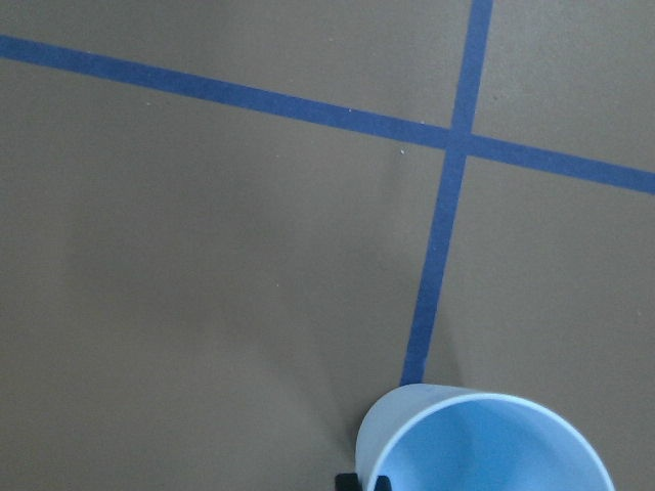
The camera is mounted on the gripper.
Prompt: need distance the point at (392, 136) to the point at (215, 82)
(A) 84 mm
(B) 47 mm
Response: A

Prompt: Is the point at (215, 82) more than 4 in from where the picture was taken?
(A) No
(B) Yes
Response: B

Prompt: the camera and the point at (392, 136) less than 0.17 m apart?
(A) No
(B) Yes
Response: A

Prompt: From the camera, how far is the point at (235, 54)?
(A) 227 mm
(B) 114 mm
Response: A

